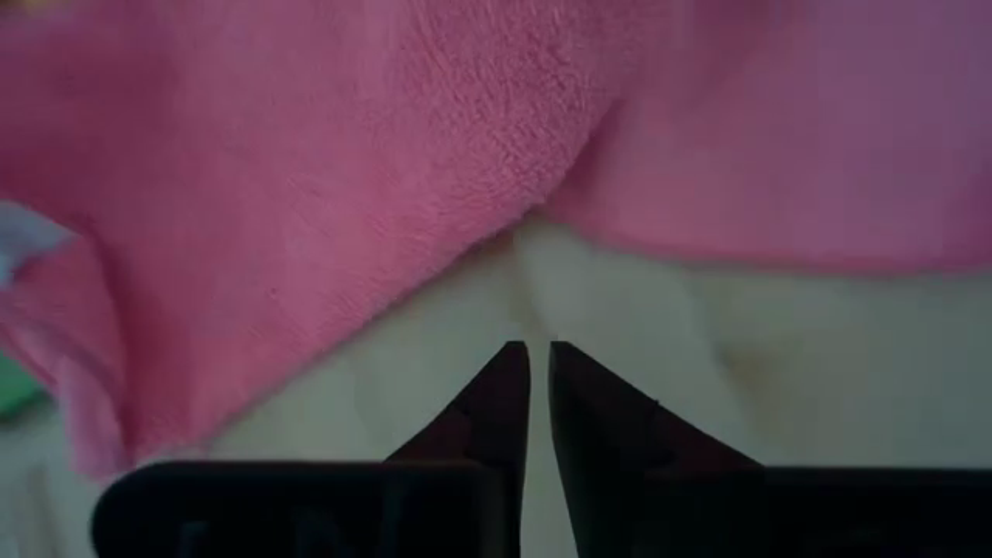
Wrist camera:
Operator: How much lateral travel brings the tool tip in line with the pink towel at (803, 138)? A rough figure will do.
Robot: 82 millimeters to the right
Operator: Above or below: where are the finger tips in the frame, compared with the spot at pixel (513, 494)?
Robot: above
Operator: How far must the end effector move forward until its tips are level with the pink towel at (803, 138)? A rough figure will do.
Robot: about 60 millimeters
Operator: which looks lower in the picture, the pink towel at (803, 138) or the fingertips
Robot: the fingertips
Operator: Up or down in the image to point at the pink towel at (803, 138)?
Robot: up
